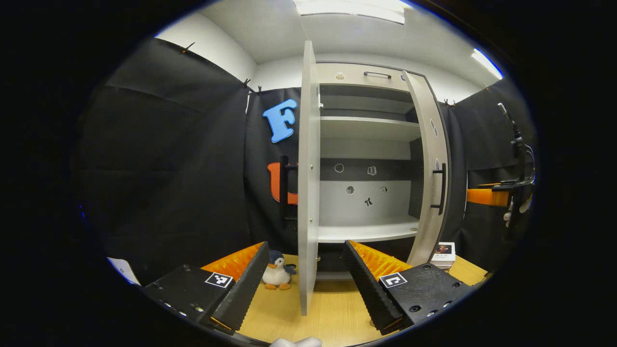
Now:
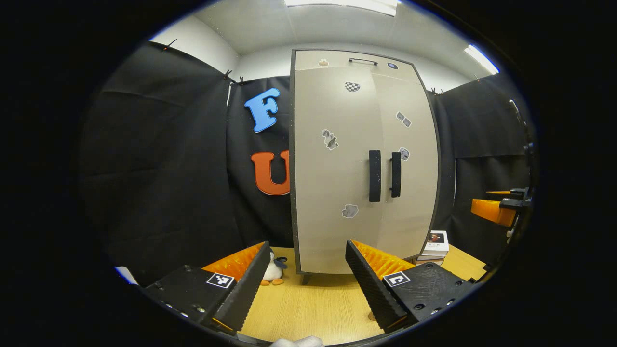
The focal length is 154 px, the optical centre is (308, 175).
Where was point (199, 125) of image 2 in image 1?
[218, 132]
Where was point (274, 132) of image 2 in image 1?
[291, 143]
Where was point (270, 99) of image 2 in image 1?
[287, 110]
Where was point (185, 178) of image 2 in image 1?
[201, 182]
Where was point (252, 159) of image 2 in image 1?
[269, 168]
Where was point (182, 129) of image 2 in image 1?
[201, 135]
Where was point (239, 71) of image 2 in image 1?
[257, 80]
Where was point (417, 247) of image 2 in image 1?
[424, 257]
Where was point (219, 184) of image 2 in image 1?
[235, 190]
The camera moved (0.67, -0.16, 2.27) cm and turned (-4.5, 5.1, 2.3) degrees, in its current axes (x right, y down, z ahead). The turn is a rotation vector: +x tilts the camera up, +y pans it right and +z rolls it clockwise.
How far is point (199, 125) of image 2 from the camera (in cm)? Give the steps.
Match in image 1: (218, 132)
Lens distortion: too large to triangulate
Estimated depth ≈ 66.6 cm
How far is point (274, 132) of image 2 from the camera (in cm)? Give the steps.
Match in image 1: (291, 143)
Lens distortion: too large to triangulate
Estimated depth ≈ 95.5 cm
